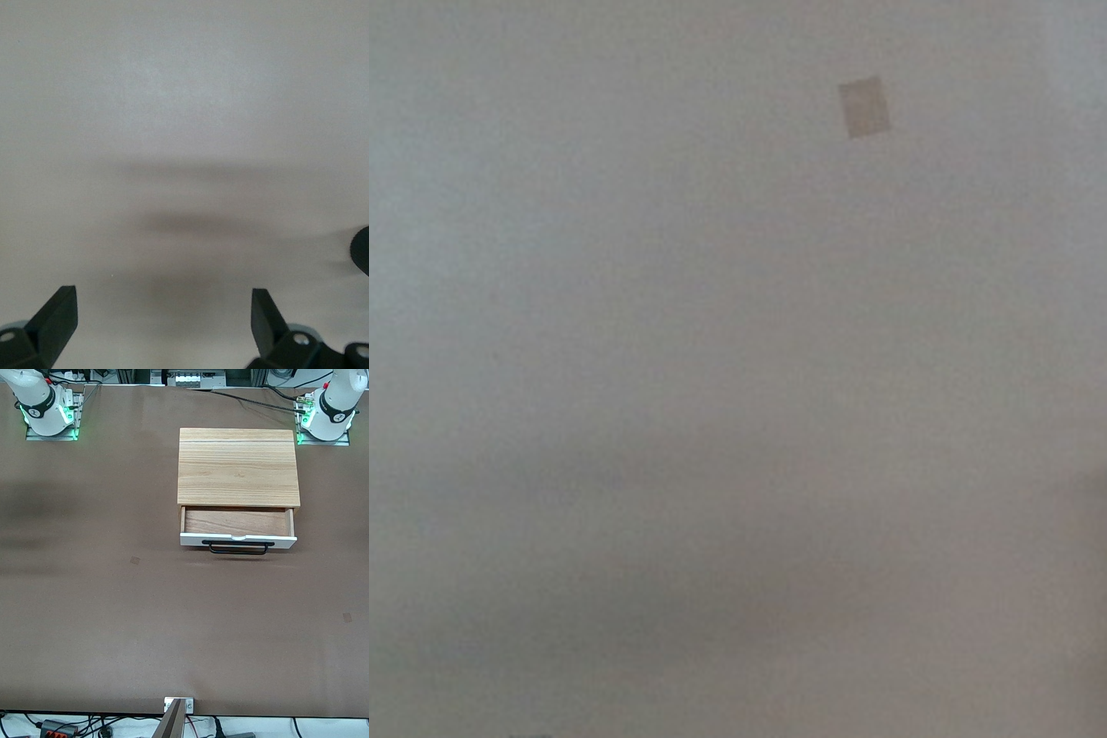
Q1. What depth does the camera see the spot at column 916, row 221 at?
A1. 22 in

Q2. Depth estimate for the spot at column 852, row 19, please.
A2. 21 in

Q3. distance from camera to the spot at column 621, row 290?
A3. 23 in

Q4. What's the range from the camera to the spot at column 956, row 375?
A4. 22 in

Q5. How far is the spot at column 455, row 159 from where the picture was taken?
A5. 23 in

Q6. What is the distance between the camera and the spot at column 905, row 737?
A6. 23 in

